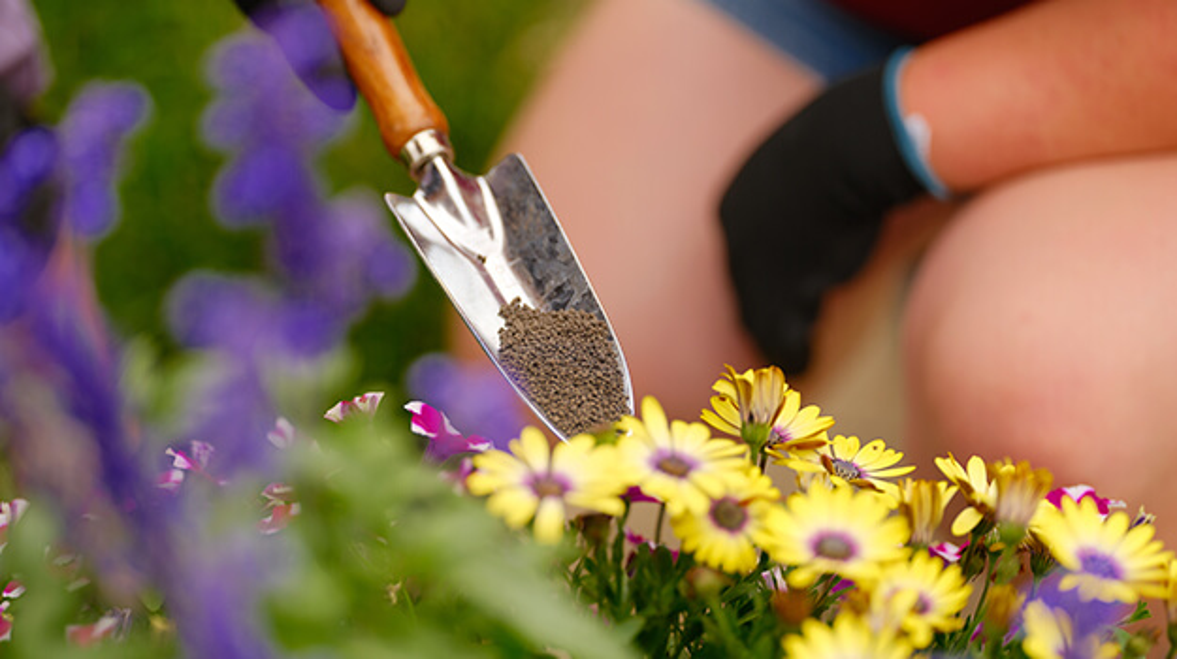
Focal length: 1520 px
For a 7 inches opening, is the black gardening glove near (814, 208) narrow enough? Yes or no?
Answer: yes
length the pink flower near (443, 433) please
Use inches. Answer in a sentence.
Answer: The object referred to as the pink flower near (443, 433) is roughly 1.2 inches long.
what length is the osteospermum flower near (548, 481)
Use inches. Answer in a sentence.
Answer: At full length, the osteospermum flower near (548, 481) measures close to 2.0 inches.
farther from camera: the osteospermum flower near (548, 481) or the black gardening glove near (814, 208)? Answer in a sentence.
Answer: In this photo, of the osteospermum flower near (548, 481) and the black gardening glove near (814, 208), the more distant one is the black gardening glove.
